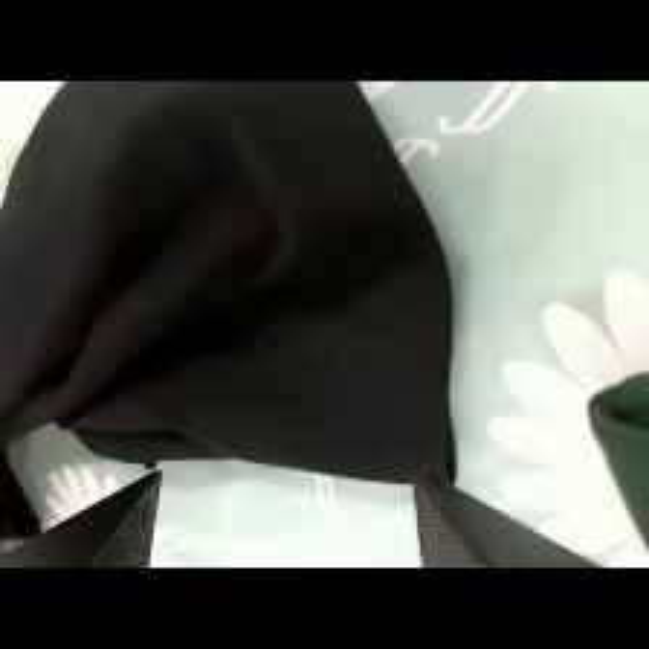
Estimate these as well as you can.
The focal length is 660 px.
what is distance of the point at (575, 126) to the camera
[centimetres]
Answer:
The depth is 17.4 centimetres.
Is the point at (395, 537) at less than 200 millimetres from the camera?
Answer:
No
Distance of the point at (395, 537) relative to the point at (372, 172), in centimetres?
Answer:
It's about 14.3 centimetres.
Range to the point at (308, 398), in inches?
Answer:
Depth: 10.0 inches.
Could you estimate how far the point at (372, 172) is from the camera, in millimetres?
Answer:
Somewhere near 206 millimetres.
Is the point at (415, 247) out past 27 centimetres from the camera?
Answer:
No
